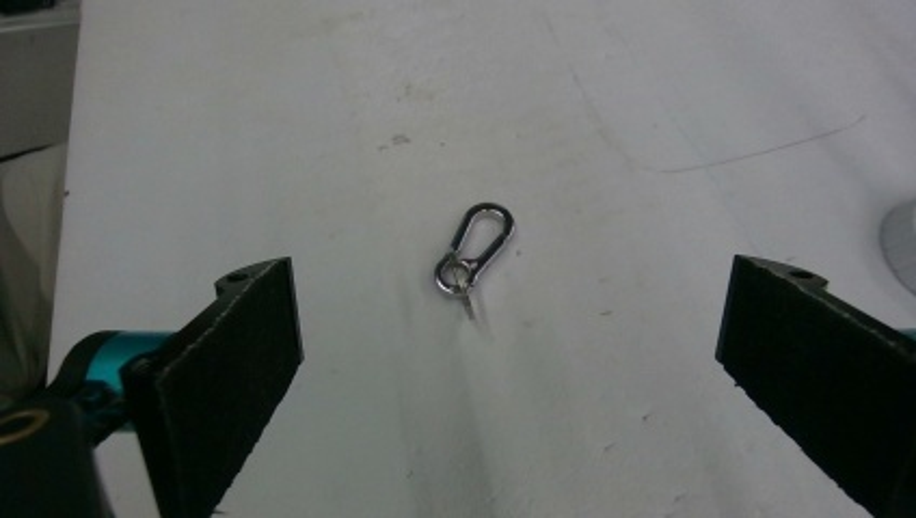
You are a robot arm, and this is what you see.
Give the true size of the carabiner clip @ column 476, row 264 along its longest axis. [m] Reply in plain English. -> Maybe 0.046 meters.
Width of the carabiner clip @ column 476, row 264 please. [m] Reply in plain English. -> Just about 0.018 meters.
